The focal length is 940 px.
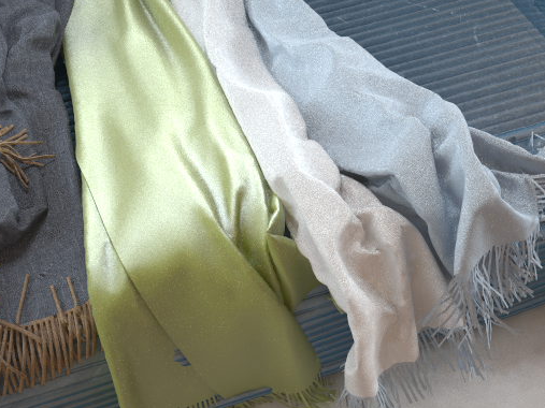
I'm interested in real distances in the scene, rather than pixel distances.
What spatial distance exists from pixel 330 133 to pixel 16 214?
20.1 inches

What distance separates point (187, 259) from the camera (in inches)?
55.3

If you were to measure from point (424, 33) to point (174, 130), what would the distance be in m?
0.56

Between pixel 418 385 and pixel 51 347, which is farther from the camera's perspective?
pixel 418 385

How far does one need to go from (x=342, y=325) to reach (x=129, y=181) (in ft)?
1.32

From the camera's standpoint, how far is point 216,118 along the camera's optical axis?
155cm

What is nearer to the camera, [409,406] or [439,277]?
[439,277]

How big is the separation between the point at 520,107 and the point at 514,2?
1.13ft

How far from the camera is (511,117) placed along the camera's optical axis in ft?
5.20

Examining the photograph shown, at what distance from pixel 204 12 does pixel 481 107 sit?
22.9 inches

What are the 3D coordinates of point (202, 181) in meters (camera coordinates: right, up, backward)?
(-0.11, 0.04, -1.47)

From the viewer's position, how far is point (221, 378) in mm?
1510

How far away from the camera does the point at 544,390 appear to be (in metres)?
1.52

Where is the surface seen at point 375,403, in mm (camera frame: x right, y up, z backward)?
(152, -285, -1418)

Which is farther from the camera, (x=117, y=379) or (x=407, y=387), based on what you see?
(x=407, y=387)

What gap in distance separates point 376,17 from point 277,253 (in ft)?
2.25

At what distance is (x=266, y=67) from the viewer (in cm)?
177

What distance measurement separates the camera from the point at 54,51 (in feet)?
6.04

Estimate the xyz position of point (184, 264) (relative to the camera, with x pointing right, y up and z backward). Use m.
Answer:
(-0.13, -0.08, -1.41)

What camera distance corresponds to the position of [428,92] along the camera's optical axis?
60.6 inches

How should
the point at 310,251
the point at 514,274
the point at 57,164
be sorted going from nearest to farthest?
1. the point at 310,251
2. the point at 514,274
3. the point at 57,164

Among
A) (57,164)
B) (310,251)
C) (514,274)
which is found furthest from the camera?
(57,164)

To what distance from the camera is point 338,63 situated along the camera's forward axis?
1.61m
